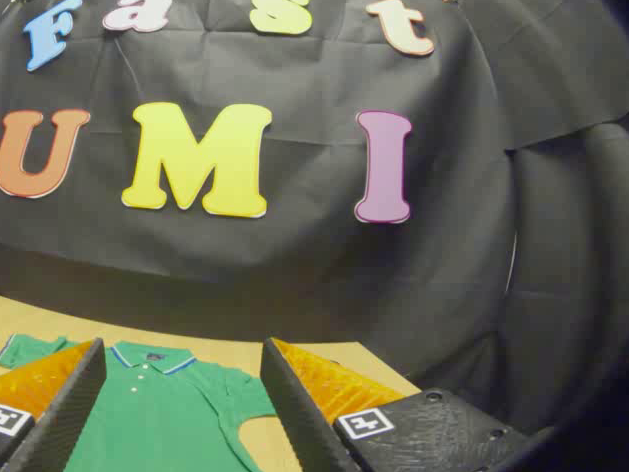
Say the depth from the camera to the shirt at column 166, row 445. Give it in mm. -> Approx. 317 mm
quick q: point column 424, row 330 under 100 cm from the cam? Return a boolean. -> True
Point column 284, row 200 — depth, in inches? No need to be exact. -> Approx. 29 in
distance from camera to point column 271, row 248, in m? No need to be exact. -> Approx. 0.73 m
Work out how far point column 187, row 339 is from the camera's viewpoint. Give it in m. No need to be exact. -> Approx. 0.71 m
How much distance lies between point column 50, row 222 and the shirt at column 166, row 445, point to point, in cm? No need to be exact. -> Approx. 66 cm
